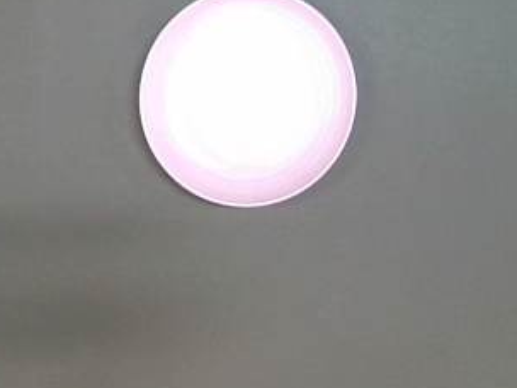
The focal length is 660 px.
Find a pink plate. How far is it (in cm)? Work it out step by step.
Pixel: (250, 94)
Opposite edges: (138, 97), (356, 97)
Span in pixels = 356 − 138 = 218 px
Actual span ≈ 20.0 cm
Depth = focal length × actual span ÷ span in pixels = 660 × 20.0 ÷ 218 = 60.6 cm
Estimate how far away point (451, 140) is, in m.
0.63
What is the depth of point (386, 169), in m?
0.64
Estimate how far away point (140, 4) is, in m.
0.61
